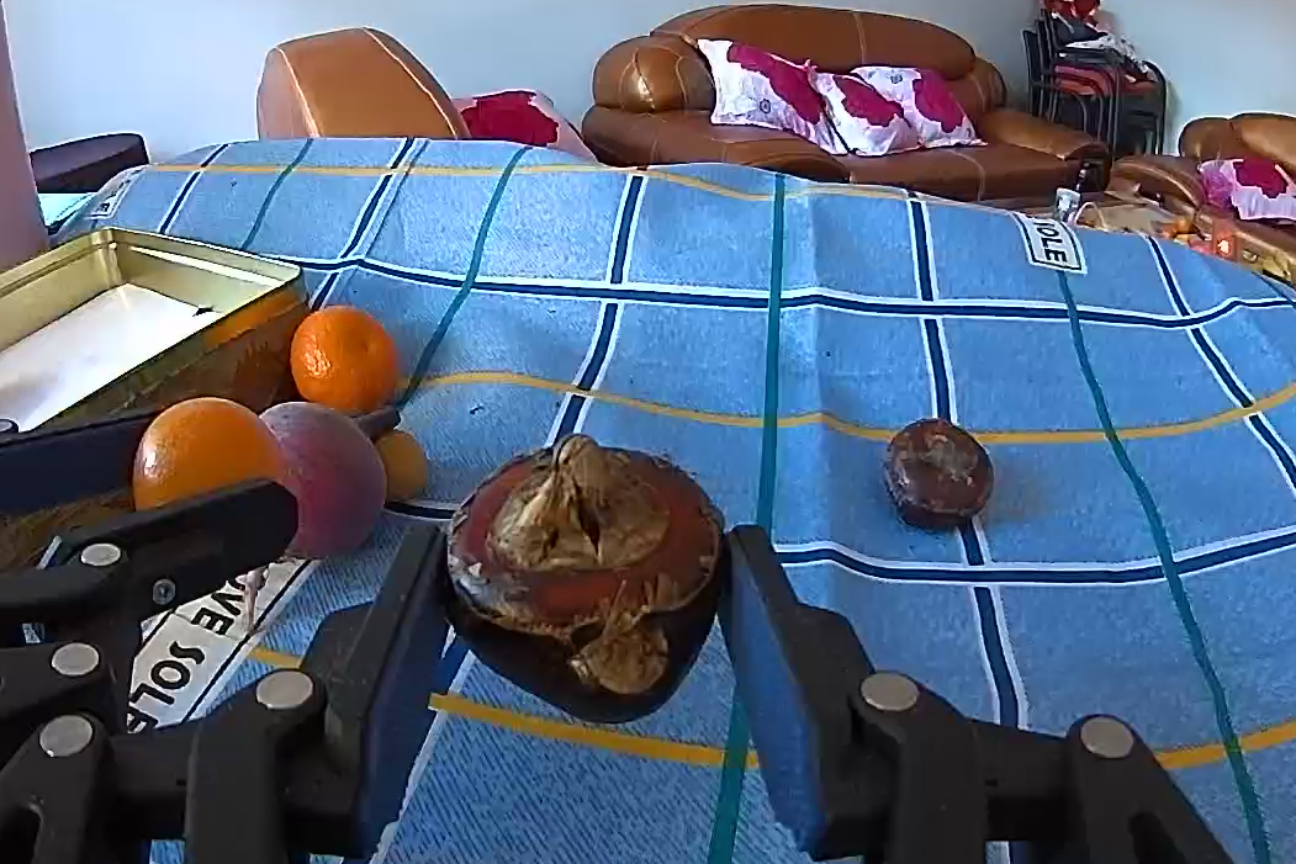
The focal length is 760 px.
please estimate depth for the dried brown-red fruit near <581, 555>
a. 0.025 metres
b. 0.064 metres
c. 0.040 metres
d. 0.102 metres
d
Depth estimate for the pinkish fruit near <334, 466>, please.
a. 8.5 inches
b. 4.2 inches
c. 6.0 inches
a
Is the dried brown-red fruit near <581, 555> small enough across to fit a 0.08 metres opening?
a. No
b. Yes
b
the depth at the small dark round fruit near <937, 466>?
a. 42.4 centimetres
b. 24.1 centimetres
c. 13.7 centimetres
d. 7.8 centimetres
b
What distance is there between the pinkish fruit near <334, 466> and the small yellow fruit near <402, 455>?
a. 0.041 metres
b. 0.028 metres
a
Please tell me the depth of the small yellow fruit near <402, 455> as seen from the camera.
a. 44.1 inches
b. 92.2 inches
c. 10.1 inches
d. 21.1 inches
c
